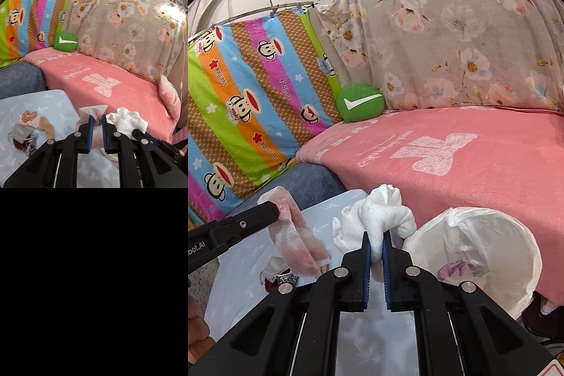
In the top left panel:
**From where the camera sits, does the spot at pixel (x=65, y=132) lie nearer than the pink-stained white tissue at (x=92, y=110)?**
No

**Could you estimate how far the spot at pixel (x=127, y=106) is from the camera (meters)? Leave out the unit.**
0.466

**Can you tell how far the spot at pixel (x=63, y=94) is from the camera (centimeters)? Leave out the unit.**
48.4

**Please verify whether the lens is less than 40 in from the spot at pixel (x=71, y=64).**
Yes

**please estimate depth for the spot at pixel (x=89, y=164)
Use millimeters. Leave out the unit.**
225

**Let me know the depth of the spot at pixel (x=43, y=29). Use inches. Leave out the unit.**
27.8

